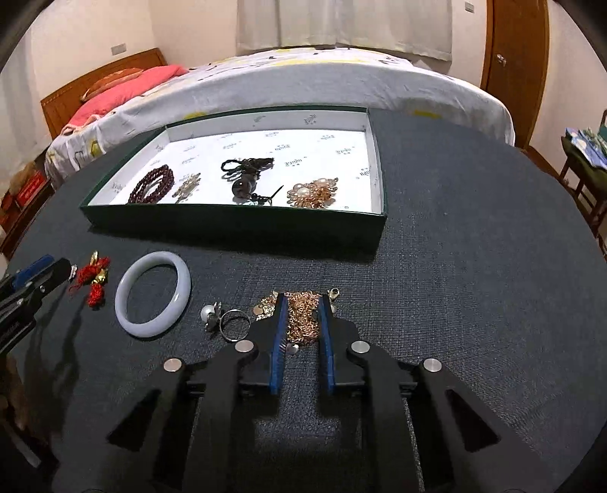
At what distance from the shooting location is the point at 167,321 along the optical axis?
0.12m

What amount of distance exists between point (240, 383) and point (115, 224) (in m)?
0.23

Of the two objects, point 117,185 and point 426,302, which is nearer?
point 426,302

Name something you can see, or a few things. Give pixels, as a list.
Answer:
- pearl ring [224,322]

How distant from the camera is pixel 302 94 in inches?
17.65

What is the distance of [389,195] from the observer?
0.20 metres

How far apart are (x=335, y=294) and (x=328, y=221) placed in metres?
0.04

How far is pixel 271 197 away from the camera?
197 millimetres

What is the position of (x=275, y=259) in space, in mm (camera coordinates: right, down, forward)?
(-19, 10, 158)

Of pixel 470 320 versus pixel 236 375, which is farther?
pixel 470 320

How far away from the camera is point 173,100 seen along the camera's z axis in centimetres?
49.2

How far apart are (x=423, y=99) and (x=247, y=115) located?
1.285ft

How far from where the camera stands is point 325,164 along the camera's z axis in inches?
8.97

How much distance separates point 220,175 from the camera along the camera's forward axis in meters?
0.23

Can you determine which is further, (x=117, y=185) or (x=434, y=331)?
(x=117, y=185)

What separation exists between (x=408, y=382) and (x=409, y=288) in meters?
0.08

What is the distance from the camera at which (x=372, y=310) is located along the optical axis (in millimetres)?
129

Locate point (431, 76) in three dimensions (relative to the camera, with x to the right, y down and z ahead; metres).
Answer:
(0.287, -0.375, 0.362)
